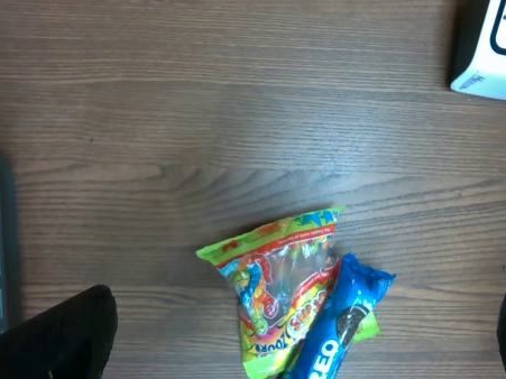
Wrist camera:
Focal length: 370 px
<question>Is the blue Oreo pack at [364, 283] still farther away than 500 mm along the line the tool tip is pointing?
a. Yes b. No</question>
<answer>b. No</answer>
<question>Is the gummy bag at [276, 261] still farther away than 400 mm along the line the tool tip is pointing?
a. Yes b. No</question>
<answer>b. No</answer>
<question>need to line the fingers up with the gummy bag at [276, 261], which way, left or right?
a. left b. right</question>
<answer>a. left</answer>
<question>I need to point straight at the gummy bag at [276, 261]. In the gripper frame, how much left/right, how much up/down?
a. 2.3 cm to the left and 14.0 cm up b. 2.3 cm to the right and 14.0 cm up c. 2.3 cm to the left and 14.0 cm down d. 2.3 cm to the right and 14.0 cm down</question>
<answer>c. 2.3 cm to the left and 14.0 cm down</answer>
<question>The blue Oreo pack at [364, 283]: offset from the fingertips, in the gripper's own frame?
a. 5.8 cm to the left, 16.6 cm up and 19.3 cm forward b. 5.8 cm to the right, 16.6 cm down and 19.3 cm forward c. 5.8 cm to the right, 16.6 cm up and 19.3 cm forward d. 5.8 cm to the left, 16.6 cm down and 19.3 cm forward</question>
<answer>b. 5.8 cm to the right, 16.6 cm down and 19.3 cm forward</answer>
